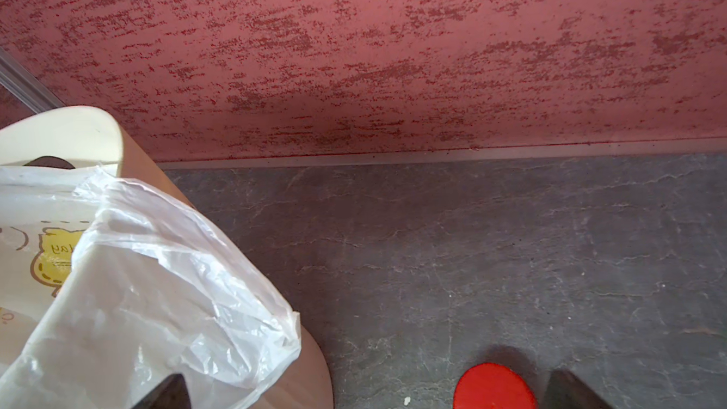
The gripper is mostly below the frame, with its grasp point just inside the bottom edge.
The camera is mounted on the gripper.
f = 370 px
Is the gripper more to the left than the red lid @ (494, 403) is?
yes
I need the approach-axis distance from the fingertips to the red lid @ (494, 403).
13.2 cm
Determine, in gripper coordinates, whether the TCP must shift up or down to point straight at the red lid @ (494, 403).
down
